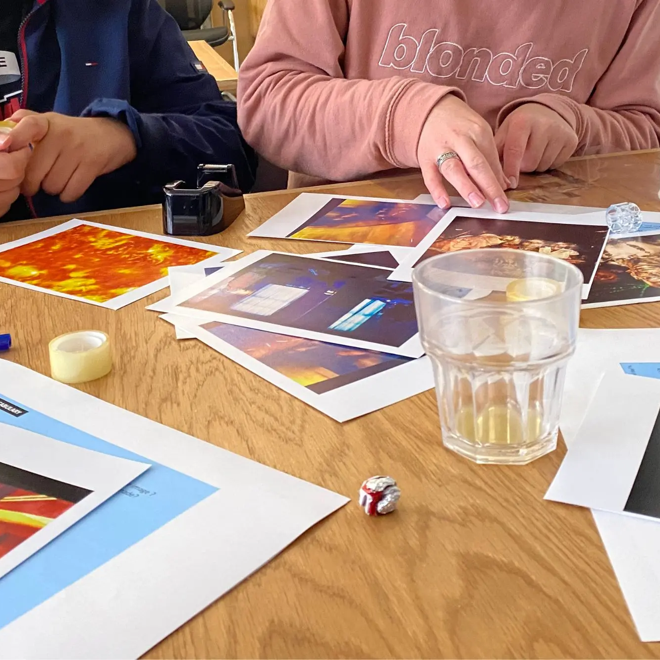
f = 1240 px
(1) Give your best guess for how wide the glass of pale liquid near (498,348) is. In cm, please. A rough figure will do. Format: JSON
Solution: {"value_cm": 7}
(2) Okay, and how long is the glass of pale liquid near (498,348)? In cm, please. A rough figure will do. Format: JSON
Solution: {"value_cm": 10}
